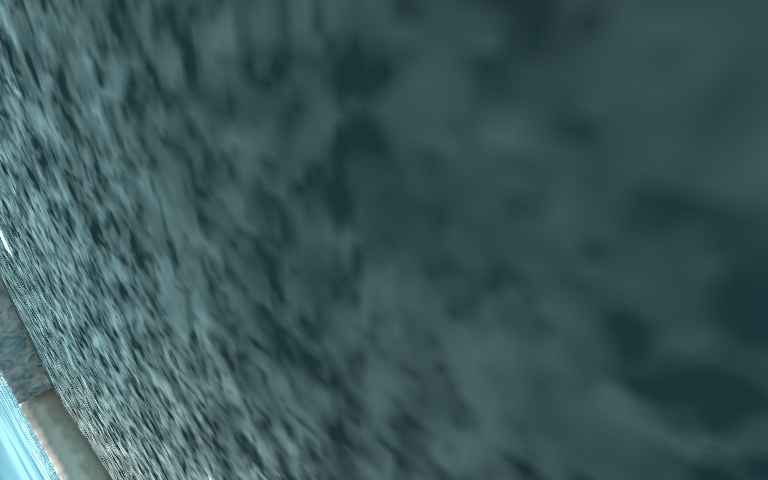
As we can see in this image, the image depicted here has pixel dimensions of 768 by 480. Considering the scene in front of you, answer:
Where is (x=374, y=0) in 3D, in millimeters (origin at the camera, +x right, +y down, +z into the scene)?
(-3, -86, 138)

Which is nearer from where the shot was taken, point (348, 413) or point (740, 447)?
point (740, 447)

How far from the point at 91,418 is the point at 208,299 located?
134.7cm

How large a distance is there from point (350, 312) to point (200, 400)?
330 mm

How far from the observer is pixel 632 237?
11.3 cm

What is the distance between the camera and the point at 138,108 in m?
0.282

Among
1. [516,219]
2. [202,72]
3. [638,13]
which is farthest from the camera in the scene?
[202,72]

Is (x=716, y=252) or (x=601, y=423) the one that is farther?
(x=601, y=423)

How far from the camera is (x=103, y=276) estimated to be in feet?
1.696

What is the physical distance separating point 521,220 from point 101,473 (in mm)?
2134

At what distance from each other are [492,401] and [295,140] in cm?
15.2

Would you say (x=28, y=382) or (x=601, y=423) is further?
(x=28, y=382)

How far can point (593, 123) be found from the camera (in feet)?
0.359

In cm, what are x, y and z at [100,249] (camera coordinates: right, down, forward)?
(-35.2, 1.2, 48.0)

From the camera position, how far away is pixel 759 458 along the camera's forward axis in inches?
4.44

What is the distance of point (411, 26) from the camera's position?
13.3cm

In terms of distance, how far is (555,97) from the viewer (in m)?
0.113

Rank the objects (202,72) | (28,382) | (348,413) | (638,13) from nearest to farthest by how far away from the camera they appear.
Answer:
1. (638,13)
2. (202,72)
3. (348,413)
4. (28,382)

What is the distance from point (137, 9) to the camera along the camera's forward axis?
237 millimetres

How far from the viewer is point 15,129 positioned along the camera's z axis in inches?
21.16

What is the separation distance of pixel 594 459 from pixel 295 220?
17.2 cm

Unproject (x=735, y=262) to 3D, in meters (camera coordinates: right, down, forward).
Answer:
(0.092, 0.006, 0.101)

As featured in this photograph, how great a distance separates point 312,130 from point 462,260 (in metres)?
0.091
